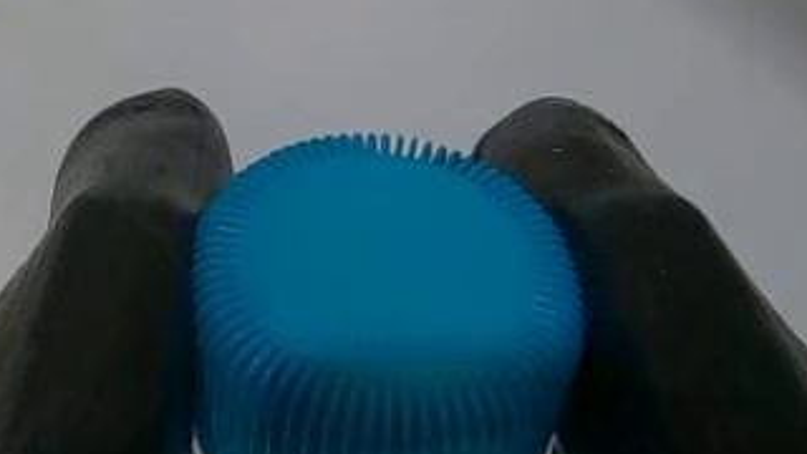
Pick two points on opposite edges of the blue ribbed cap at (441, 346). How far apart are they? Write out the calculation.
True span ≈ 2.6 cm
Opposite edges: (200, 346), (581, 346)
Span in the image = 581 - 200 = 381 px
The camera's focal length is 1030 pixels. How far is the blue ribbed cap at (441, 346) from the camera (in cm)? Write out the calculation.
Depth = focal length · true span / span in the image = 1030 · 2.6 / 381 = 7.0 cm
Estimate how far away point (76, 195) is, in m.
0.077
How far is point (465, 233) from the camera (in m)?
0.074
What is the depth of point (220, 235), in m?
0.073
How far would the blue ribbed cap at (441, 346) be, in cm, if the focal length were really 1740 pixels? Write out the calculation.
Depth = focal length · true span / span in the image = 1740 · 2.6 / 381 = 11.9 cm
